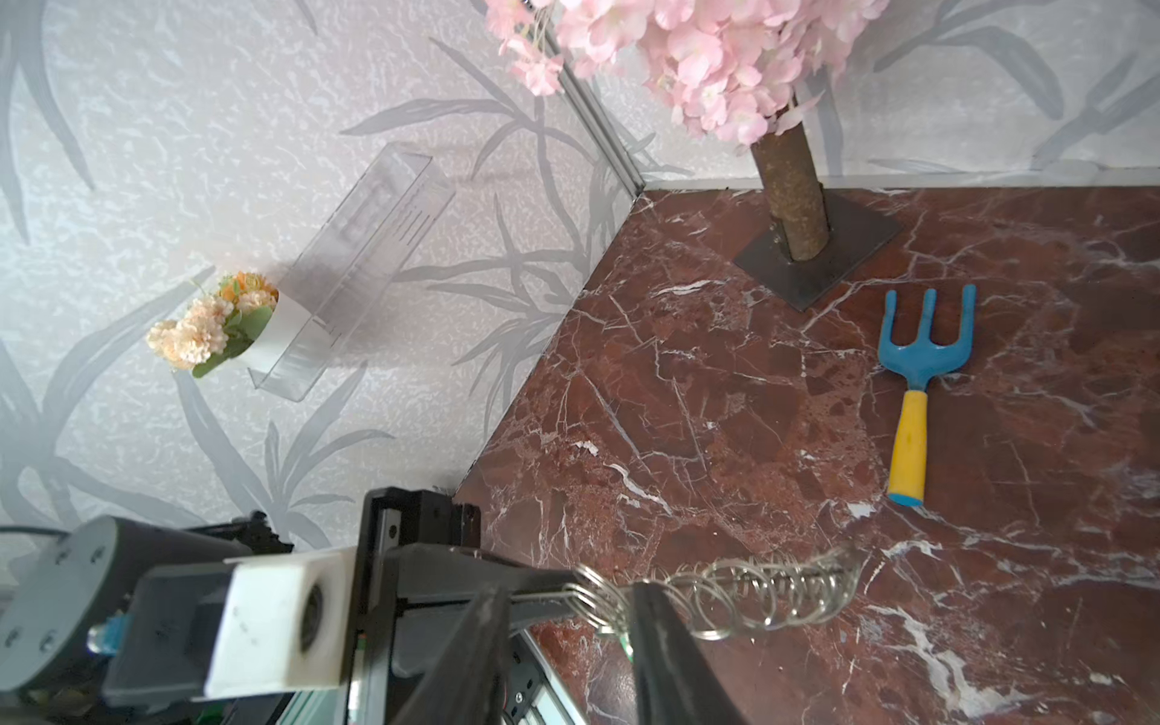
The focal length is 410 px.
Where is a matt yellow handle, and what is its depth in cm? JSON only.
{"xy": [908, 461], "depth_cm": 37.0}
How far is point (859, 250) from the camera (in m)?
0.50
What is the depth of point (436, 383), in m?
0.77
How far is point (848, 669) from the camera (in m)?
0.35
